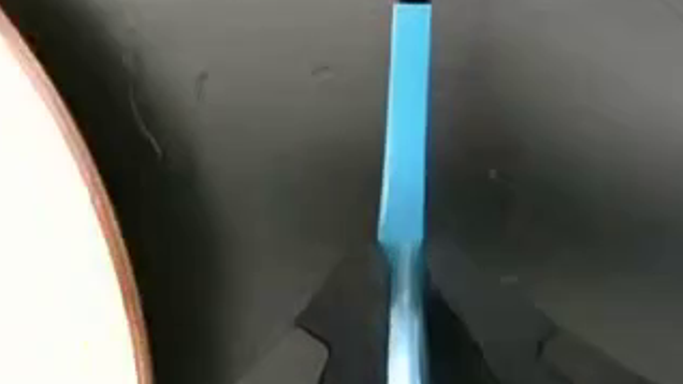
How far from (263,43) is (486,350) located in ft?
0.354

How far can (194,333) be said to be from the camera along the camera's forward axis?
174 millimetres

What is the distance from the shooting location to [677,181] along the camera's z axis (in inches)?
5.94

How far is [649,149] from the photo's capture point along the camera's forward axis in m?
0.151

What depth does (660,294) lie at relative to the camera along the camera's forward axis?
0.511 ft

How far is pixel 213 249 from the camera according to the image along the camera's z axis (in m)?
0.169

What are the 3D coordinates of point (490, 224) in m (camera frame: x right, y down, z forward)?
(0.034, 0.007, 0.158)

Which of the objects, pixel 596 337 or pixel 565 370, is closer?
pixel 565 370

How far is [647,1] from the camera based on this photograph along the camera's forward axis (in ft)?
0.477

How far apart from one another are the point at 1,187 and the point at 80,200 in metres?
0.022

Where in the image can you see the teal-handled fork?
[409, 125]

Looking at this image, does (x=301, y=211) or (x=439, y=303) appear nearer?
(x=439, y=303)

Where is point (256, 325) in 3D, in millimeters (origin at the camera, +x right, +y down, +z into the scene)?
(-21, 32, 171)

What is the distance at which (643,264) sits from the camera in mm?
155

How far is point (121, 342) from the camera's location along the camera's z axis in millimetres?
152

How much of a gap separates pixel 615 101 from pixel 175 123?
100 mm

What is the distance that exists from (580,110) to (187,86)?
0.090 metres
